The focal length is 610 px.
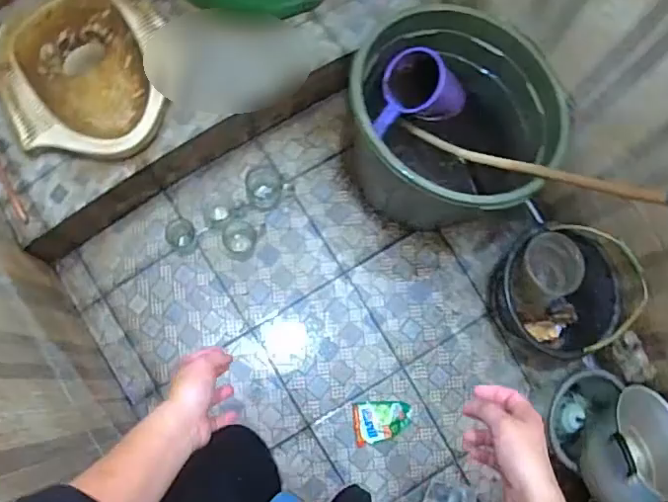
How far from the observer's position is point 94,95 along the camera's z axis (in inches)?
51.51

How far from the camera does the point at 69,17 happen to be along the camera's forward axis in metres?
1.320

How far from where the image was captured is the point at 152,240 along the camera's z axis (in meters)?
1.391

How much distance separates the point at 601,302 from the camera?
1.281 meters

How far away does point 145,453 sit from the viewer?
0.434 meters

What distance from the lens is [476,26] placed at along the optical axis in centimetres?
119.9

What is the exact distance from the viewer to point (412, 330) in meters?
1.398

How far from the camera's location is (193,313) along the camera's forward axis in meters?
1.367

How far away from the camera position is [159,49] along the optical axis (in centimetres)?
129.4
